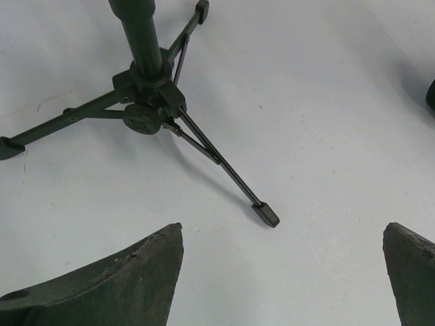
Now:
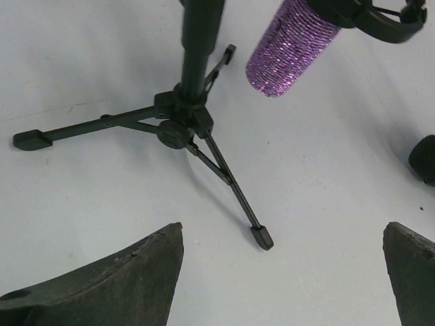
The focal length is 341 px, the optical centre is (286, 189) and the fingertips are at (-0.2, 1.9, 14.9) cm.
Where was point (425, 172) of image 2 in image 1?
out of view
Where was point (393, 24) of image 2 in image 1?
out of view
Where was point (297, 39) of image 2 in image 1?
out of view
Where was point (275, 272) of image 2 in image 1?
[286, 249]
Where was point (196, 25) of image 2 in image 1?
out of view
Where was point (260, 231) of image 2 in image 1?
[262, 209]
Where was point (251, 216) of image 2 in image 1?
[250, 194]
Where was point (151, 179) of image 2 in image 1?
[137, 169]
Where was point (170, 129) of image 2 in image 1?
[136, 114]
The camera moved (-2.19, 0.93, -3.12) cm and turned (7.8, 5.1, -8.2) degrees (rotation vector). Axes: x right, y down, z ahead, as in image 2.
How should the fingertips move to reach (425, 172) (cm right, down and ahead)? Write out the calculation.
Match in image 1: out of view, so can't triangulate
Depth ≈ 34.3 cm
Right of the camera = (x - centre x) × depth / focal length = (425 - 286) × 34.3 / 341 = 14.0 cm
Down from the camera = (y - centre y) × depth / focal length = (172 - 189) × 34.3 / 341 = -1.7 cm
From the fingertips = (right, down, depth) - fingertips = (14.0, -1.7, 34.3) - (-0.2, 1.9, 14.9) = (14.2, -3.6, 19.4) cm
Between the fingers? no
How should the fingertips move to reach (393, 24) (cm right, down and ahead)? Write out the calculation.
Match in image 1: out of view, so can't triangulate
Depth ≈ 15.3 cm
Right of the camera = (x - centre x) × depth / focal length = (393 - 286) × 15.3 / 341 = 4.8 cm
Down from the camera = (y - centre y) × depth / focal length = (24 - 189) × 15.3 / 341 = -7.4 cm
From the fingertips = (right, down, depth) - fingertips = (4.8, -7.4, 15.3) - (-0.2, 1.9, 14.9) = (5.0, -9.3, 0.4) cm
Between the fingers? no
